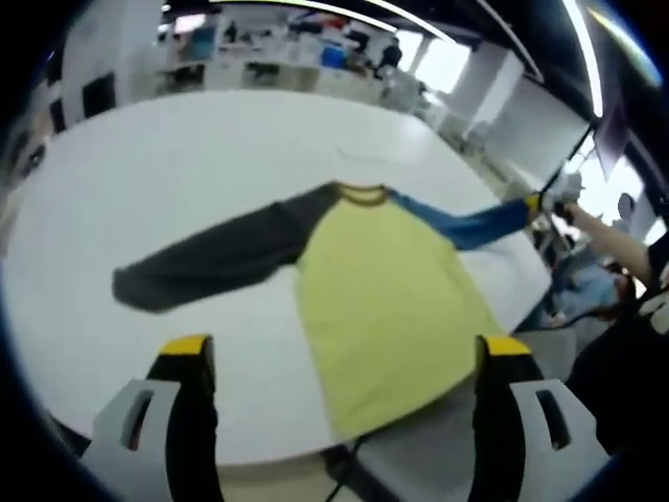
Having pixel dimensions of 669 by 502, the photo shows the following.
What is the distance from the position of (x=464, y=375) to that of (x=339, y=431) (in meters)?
0.225

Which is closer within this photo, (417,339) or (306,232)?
(417,339)

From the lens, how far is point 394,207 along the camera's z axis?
19.03 inches

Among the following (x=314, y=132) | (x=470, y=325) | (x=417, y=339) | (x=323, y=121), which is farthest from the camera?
(x=323, y=121)

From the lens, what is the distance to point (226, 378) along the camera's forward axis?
20.1 centimetres

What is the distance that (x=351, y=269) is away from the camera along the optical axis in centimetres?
35.1

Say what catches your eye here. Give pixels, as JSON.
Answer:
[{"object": "table", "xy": [157, 167]}]

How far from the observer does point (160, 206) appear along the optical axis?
299mm

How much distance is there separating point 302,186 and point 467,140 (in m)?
3.932

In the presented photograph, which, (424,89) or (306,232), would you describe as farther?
(424,89)

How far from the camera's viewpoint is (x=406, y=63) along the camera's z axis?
13.137ft

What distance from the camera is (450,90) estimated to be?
356.6 centimetres

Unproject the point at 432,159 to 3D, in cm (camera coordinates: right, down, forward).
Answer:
(35.2, -34.2, 78.3)

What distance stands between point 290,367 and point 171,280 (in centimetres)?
20.0

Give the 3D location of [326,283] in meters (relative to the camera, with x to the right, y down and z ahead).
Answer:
(-0.024, 0.055, 0.322)

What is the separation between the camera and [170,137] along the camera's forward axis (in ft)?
1.378

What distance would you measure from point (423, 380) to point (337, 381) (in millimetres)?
132

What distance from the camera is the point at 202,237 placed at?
296mm
